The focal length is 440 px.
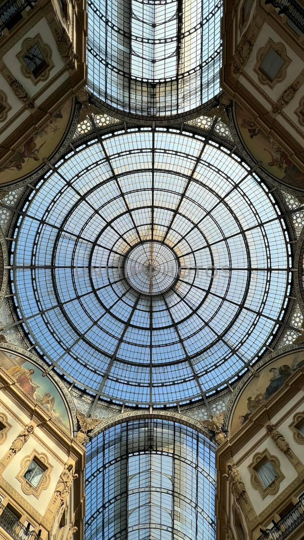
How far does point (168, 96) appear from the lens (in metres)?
25.9

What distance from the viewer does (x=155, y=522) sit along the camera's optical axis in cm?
3391

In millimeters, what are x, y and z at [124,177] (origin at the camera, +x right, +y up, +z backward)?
(-1798, 6055, -28969)

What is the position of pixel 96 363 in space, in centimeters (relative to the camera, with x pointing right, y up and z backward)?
(-388, -647, -3075)

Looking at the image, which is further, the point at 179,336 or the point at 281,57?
the point at 179,336

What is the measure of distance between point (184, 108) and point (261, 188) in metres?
6.48

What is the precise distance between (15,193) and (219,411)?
1797 cm

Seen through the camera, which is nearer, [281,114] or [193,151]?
[281,114]

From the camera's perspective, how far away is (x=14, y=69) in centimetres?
1769

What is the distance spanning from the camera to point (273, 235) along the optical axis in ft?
89.4

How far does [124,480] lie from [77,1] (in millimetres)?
29506

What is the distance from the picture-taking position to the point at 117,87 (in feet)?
82.6

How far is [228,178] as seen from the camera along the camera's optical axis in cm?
2756

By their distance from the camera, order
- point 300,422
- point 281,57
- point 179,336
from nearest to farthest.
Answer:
1. point 281,57
2. point 300,422
3. point 179,336

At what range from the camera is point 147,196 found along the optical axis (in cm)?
3030

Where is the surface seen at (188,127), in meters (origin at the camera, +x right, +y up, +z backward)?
(2.07, 8.12, -25.25)

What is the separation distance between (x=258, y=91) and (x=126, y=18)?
37.1 ft

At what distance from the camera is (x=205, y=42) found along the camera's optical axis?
24766 millimetres

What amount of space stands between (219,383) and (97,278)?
10942 mm

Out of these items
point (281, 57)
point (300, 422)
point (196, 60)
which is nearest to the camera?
point (281, 57)

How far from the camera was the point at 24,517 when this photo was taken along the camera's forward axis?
62.4ft

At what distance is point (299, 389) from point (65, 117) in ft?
59.8

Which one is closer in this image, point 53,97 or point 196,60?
point 53,97
